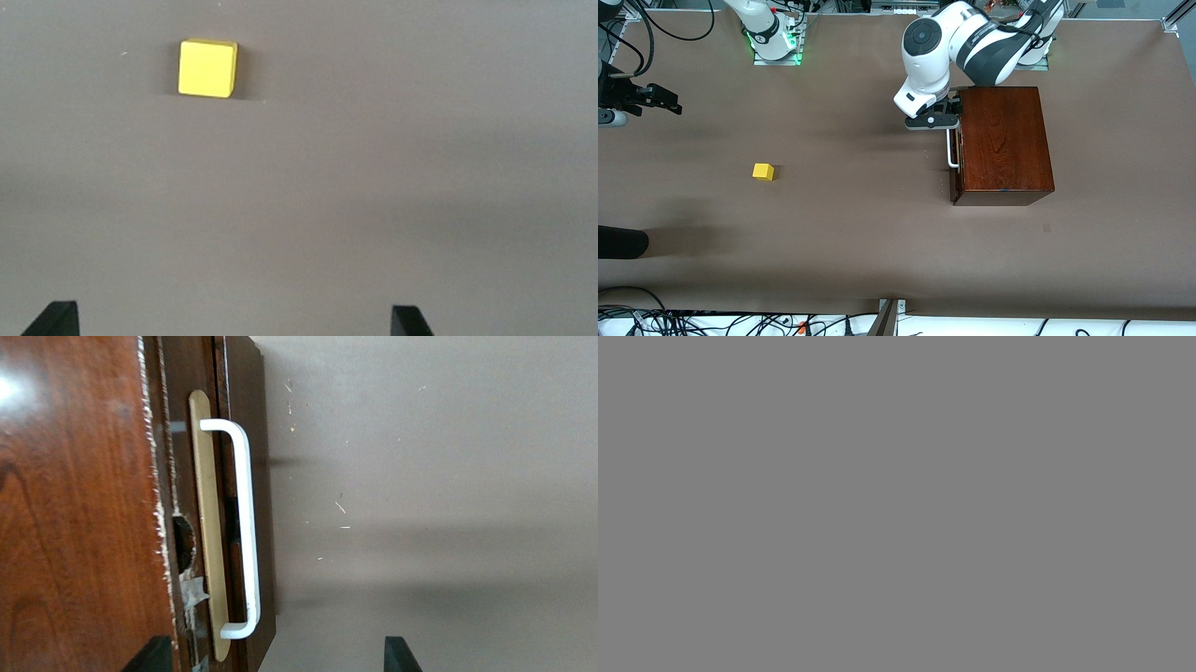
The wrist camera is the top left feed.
the block @ x=206, y=67 up/down offset (gripper frame) (cm): 7.4 up
camera range to the block @ x=206, y=67 (cm): 50.2
lateral gap to the block @ x=206, y=67 (cm): 5.1 left
